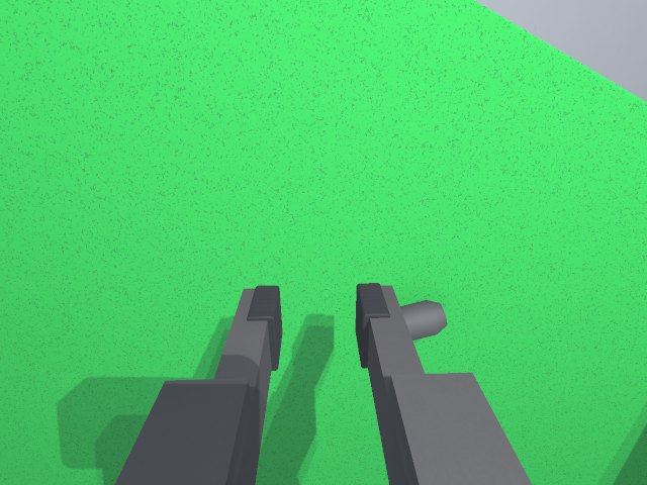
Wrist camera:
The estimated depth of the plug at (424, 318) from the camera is 0.208 metres.
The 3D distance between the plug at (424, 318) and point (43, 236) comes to 0.212 metres.
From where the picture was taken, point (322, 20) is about 0.166 metres away.
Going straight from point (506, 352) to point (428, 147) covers 0.147 metres.
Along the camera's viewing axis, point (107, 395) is 0.247 metres out.
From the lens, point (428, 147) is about 0.189 metres away.
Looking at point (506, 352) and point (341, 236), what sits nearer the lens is point (341, 236).
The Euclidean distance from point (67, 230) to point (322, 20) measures 0.169 metres.
